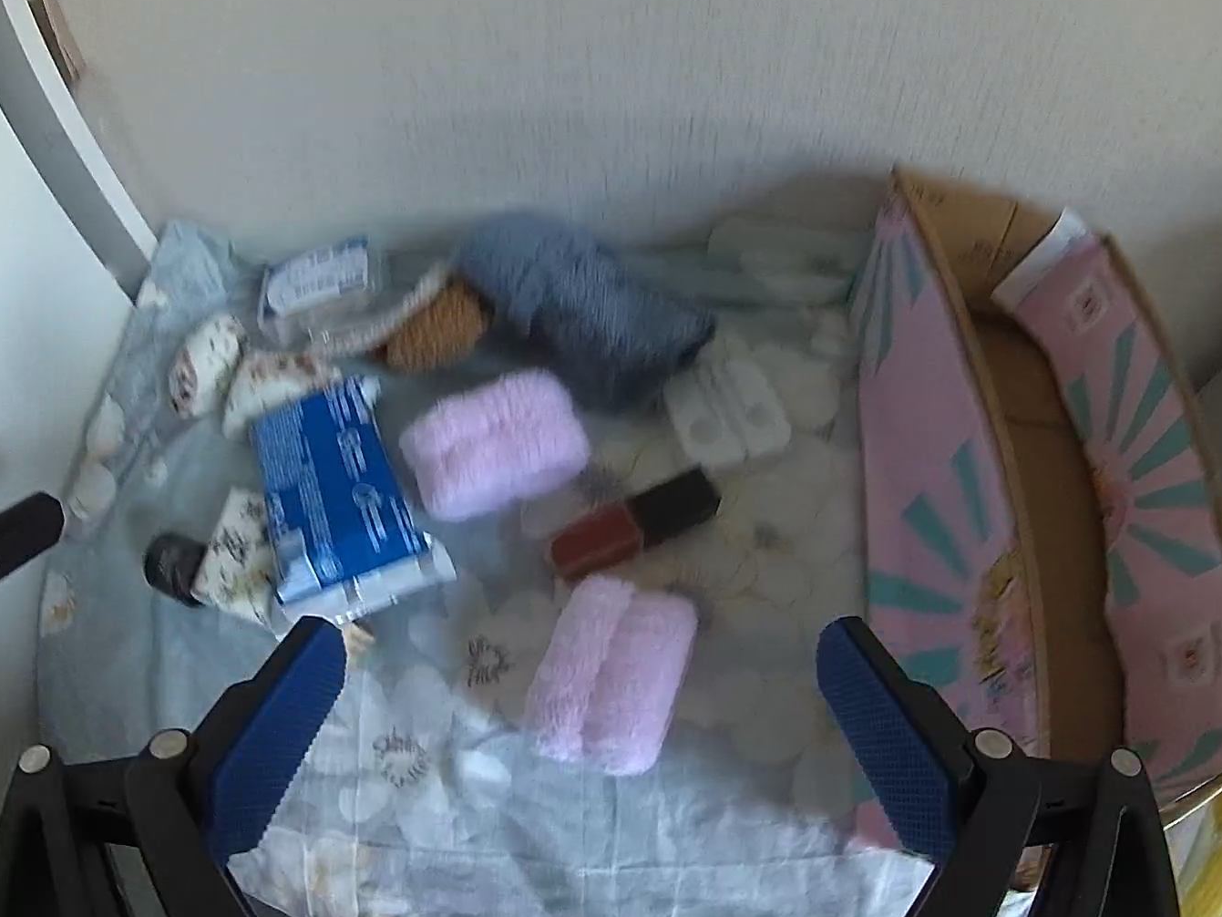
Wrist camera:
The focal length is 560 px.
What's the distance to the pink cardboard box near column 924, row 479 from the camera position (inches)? 7.7 in
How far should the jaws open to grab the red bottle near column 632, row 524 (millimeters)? 26 mm
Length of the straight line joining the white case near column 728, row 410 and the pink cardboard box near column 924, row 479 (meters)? 0.106 m
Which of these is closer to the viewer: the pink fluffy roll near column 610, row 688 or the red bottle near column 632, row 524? The pink fluffy roll
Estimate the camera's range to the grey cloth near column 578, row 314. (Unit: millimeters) 253 mm
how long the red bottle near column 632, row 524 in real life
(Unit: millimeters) 80 mm
